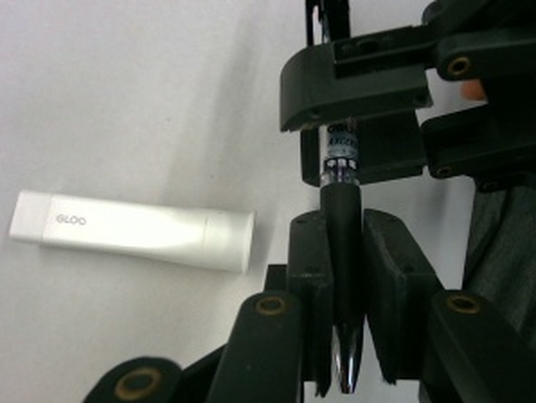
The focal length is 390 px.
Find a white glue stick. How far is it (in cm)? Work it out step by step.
Location: (132, 231)
Edge pixels: (12, 219), (250, 243)
Size in the image = sqrt((250 - 12)^2 + (243 - 219)^2) = 239 px
Actual size: about 8.8 cm
Depth = focal length * actual size / size in the image = 390 * 8.8 / 239 = 14.4 cm
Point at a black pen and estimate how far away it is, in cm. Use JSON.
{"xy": [340, 223], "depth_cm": 9.2}
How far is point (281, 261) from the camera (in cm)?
17.6
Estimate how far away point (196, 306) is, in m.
0.167
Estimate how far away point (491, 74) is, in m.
0.092
